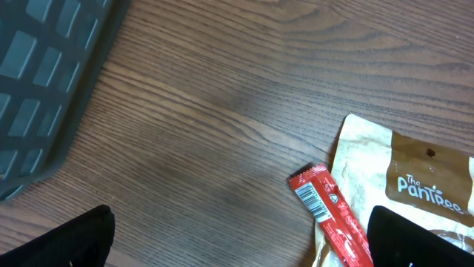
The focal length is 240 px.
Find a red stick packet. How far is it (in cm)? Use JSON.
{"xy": [313, 185], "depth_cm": 20.6}
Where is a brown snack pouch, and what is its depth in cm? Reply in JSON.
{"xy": [407, 174], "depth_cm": 20.0}
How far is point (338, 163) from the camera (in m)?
0.210
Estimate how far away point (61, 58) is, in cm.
16.1
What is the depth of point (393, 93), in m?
0.222
